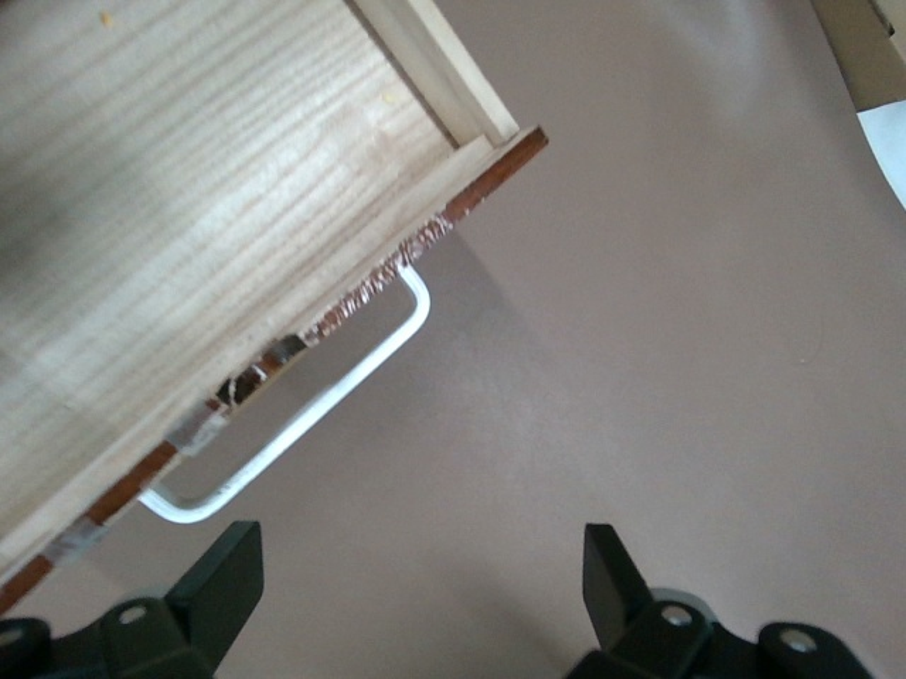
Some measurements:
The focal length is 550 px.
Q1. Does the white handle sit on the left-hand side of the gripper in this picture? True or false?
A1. True.

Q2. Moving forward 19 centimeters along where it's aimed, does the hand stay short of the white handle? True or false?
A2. False.

